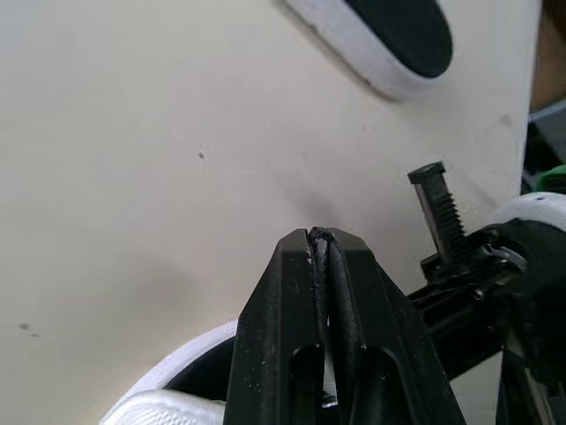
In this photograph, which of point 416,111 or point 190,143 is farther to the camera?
point 416,111

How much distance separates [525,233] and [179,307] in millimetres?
128

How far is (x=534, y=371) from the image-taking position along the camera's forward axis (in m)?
0.11

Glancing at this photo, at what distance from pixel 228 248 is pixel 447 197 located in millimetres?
90

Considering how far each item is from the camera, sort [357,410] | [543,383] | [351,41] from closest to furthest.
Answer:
[357,410] → [543,383] → [351,41]

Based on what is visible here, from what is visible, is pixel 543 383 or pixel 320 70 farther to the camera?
pixel 320 70

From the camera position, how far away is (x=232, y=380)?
0.06 meters

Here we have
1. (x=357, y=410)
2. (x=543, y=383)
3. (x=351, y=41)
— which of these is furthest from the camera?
(x=351, y=41)

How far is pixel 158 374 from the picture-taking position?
0.361 ft

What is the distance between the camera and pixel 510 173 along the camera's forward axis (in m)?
0.27

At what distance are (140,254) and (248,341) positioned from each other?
7.5cm

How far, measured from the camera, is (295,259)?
0.250 feet

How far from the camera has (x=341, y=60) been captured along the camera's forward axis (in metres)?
0.20

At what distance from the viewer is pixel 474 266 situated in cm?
13.0

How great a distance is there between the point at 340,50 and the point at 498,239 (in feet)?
0.42

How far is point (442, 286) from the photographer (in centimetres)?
13.2

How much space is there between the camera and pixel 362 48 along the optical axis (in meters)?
0.19

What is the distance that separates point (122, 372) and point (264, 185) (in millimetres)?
90

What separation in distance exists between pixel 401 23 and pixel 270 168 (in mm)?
117

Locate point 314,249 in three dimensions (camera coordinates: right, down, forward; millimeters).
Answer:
(8, 9, 88)

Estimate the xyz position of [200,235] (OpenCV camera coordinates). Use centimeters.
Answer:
(-3.3, 0.9, 13.6)

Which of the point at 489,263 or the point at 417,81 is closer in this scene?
the point at 489,263

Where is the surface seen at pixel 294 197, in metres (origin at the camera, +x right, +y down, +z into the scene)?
(0.005, -0.007, 0.165)
